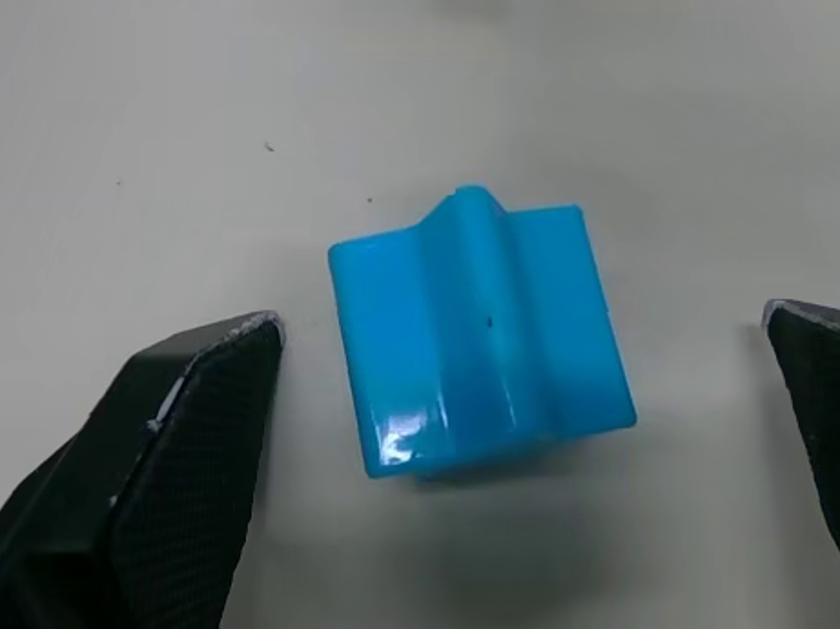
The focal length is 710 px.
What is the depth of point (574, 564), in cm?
9.3
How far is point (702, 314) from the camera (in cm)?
10.7
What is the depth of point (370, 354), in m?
0.080
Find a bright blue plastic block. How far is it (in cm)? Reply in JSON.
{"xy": [474, 318], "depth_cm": 7.9}
